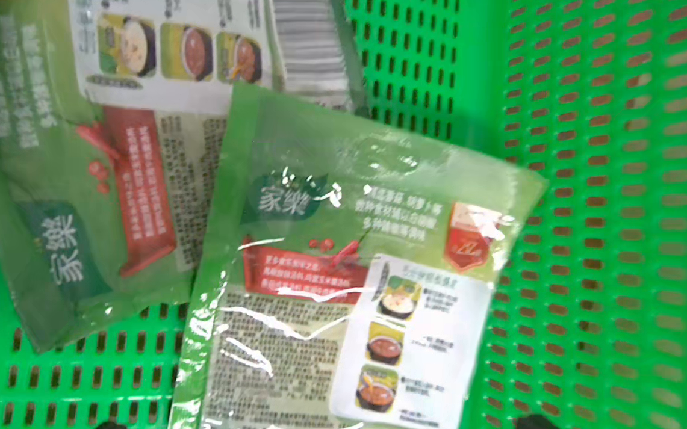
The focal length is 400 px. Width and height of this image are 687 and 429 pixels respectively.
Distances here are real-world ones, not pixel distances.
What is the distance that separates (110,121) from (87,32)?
27 millimetres

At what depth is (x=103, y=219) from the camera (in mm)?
131

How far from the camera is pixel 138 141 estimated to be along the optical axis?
134 millimetres

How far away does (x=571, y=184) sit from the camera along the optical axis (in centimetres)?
17.4

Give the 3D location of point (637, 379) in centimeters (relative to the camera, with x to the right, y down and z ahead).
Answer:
(10.2, 5.4, 14.8)

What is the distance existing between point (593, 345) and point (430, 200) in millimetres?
81

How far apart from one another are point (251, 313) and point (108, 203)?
61 millimetres

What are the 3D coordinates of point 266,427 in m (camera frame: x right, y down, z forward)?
(-0.030, 0.075, 0.155)

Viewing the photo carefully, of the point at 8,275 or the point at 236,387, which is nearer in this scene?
the point at 8,275

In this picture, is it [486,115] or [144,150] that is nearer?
[144,150]

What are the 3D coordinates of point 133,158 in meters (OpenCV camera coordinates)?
(-0.072, -0.018, 0.134)

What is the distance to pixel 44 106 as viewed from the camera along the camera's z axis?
12.1 cm

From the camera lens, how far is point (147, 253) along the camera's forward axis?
13.7 centimetres

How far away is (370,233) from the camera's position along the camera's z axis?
15.8 centimetres

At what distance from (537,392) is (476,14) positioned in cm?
16.9

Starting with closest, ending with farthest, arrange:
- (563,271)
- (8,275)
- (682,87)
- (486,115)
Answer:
(8,275), (682,87), (563,271), (486,115)

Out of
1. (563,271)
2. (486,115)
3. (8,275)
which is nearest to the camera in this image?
(8,275)

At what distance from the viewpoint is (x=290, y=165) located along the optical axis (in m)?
0.144

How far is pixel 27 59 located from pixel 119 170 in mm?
40

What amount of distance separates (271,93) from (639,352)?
15.3cm

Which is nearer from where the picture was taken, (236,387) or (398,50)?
(236,387)

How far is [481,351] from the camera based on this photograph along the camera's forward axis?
206mm

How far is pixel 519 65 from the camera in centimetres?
19.8
